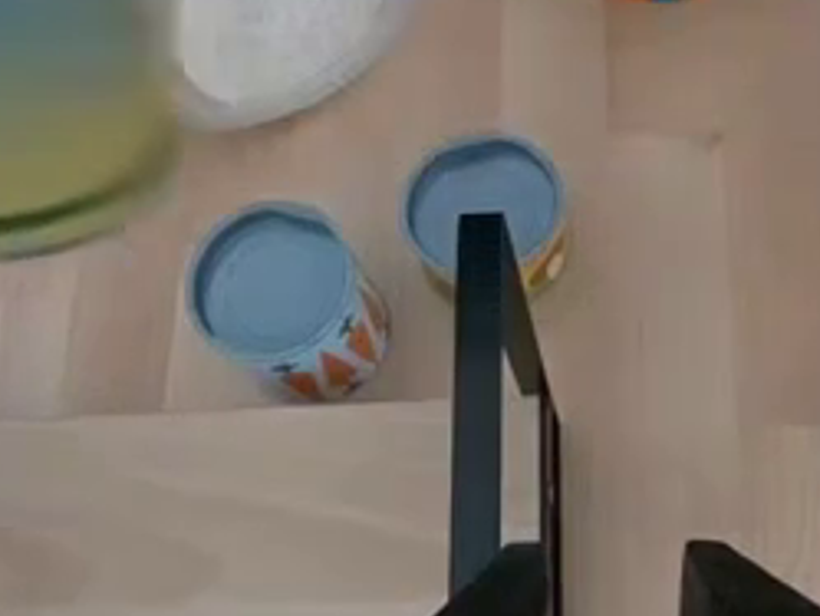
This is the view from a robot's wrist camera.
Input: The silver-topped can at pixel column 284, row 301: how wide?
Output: About 8.0 centimeters.
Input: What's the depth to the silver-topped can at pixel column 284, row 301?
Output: I'd say 39.2 centimeters.
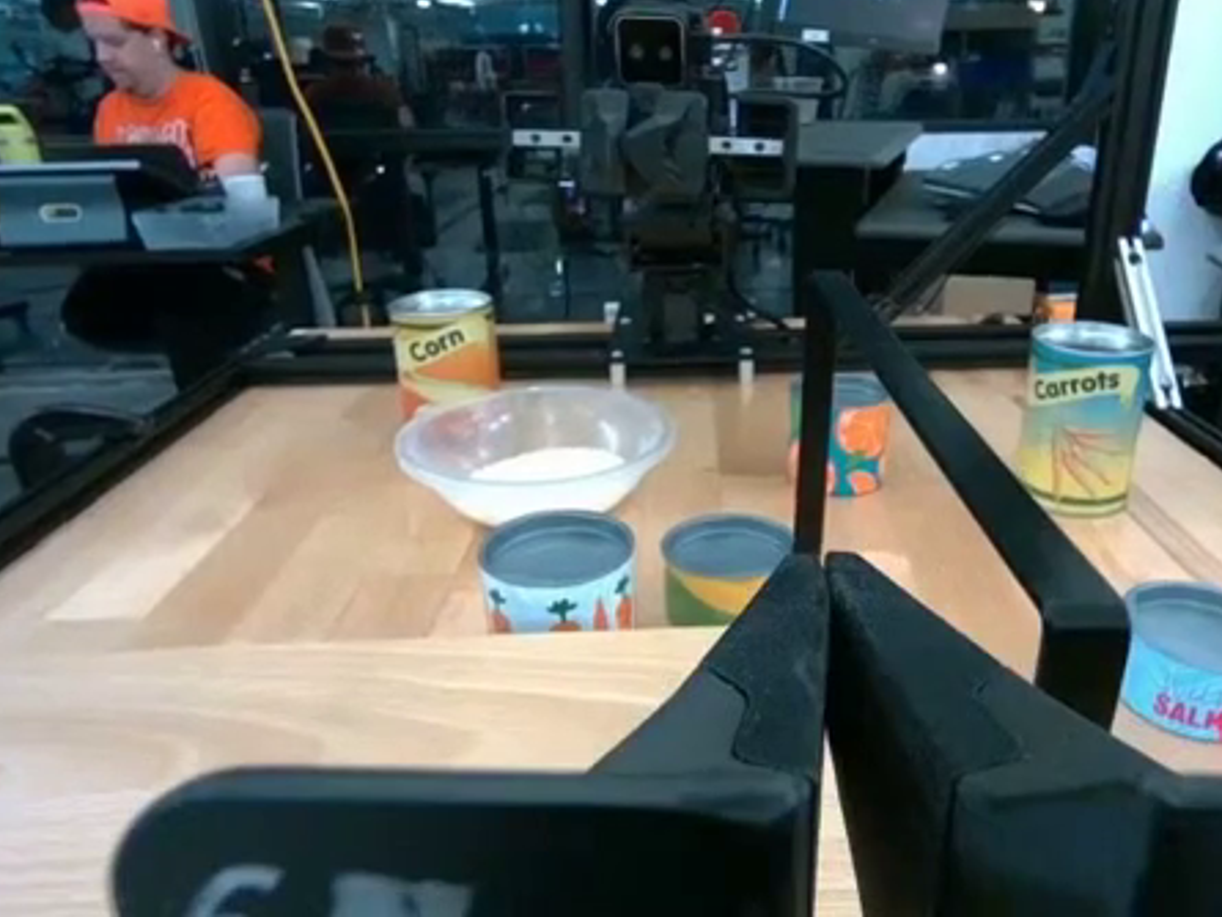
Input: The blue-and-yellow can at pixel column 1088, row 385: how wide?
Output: About 6.1 centimeters.
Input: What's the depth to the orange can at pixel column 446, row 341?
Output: I'd say 57.8 centimeters.
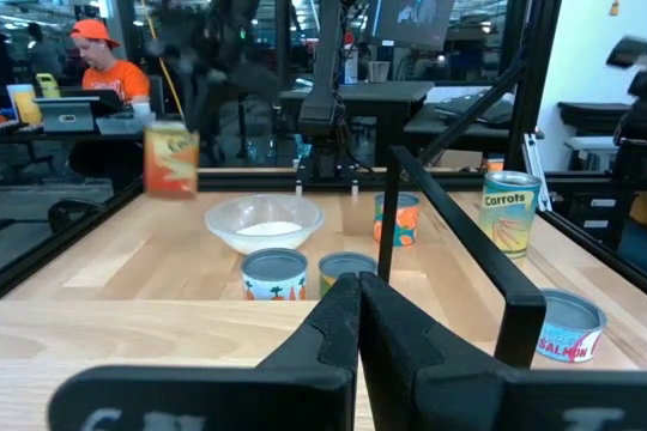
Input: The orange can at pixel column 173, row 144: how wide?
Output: About 6.7 centimeters.
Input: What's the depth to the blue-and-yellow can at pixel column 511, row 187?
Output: I'd say 46.4 centimeters.
